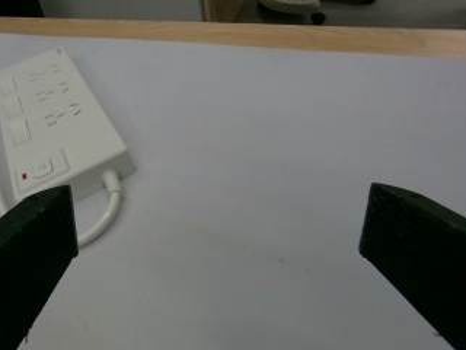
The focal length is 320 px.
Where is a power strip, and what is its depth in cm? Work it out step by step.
Location: (64, 145)
Opposite edges: (5, 148), (103, 109)
Span in pixels = sqrt((103 - 5)^2 + (148 - 109)^2) = 105 px
True span: about 8.4 cm
Depth = focal length * true span / span in pixels = 320 * 8.4 / 105 = 25.6 cm
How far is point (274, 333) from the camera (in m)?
0.16
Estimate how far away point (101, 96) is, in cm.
32.8
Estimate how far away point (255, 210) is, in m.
0.21
